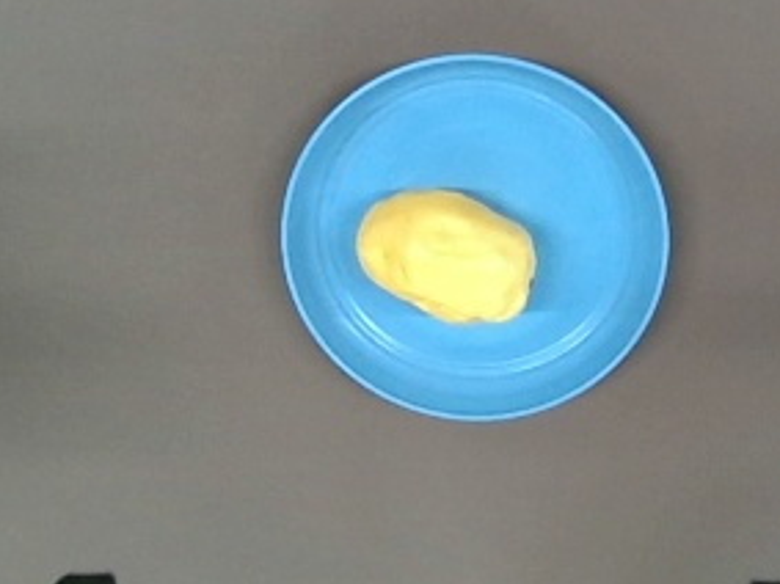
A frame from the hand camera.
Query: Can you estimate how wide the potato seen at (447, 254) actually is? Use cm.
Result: around 6.1 cm
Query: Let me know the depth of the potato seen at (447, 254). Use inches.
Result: around 20.4 in
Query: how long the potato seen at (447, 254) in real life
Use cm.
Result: around 8.9 cm
